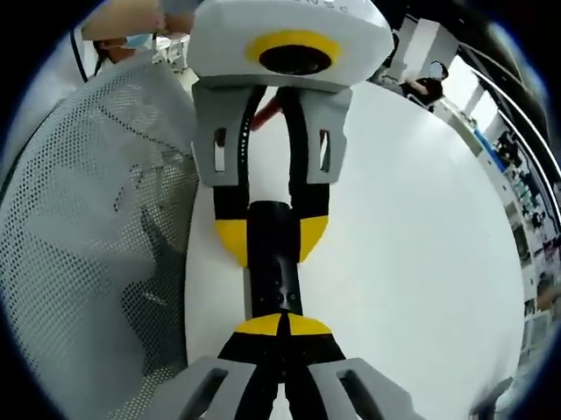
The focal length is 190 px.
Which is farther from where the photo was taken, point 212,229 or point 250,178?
point 250,178

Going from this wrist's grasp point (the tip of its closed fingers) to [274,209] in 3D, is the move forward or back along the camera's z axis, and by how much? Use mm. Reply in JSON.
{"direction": "forward", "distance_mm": 34}

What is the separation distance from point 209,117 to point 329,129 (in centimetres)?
6.9

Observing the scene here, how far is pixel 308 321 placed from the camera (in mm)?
90

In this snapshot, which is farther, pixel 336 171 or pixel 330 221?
pixel 330 221

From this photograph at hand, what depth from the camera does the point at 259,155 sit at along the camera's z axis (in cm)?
20.9

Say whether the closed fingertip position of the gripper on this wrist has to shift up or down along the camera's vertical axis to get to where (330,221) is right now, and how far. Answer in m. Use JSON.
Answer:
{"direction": "up", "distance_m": 0.058}

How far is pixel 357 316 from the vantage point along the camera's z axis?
0.459 feet

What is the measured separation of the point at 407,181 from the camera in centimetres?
23.5

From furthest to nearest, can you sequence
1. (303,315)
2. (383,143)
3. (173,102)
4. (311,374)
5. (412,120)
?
(412,120)
(383,143)
(173,102)
(303,315)
(311,374)

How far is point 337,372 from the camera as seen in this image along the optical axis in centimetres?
4.6

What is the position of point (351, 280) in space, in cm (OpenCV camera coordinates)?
(6.3, 5.2, 15.5)

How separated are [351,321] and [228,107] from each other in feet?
0.595

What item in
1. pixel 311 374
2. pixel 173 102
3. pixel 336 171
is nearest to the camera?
pixel 311 374

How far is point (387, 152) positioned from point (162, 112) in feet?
1.104

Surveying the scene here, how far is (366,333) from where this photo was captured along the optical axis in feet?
0.435

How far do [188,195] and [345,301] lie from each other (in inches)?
7.39

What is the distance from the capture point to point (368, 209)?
196 millimetres

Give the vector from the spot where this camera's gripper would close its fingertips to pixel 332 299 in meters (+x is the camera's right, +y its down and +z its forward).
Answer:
(0.032, 0.010, 0.018)

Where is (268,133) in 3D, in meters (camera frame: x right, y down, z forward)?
(-0.019, -0.125, 0.233)

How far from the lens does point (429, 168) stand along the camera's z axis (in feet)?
0.903

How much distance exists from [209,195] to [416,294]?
247 millimetres

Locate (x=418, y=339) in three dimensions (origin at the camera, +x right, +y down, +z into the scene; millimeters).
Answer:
(148, 126, 129)

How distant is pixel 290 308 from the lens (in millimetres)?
126

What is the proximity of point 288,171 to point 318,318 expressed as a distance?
0.155m

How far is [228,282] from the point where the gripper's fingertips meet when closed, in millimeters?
57

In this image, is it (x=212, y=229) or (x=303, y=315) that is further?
(x=212, y=229)
